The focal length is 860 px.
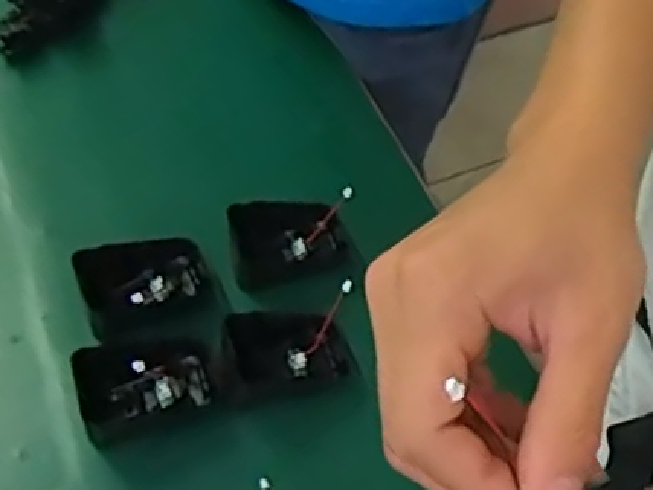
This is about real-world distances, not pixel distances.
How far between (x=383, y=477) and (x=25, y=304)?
22.1 centimetres

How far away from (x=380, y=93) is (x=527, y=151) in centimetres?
38.7

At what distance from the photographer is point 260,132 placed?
0.613 metres

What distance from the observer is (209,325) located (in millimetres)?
494

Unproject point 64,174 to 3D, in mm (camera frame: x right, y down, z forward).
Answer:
(-161, -46, 565)

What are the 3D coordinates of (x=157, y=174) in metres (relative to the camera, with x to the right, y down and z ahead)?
(-0.109, -0.048, 0.586)

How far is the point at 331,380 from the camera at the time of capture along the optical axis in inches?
18.76

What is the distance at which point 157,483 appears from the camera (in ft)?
1.495

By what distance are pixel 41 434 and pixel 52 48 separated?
0.281m

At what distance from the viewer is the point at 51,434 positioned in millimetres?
467

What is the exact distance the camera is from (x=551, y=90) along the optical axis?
293 mm

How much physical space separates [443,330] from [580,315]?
43 millimetres

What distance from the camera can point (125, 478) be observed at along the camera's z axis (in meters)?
0.457

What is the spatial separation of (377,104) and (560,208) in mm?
422

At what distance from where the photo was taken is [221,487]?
1.489 feet

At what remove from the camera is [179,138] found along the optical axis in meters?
0.604

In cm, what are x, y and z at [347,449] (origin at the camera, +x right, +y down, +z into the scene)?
(1.2, 10.5, 46.1)
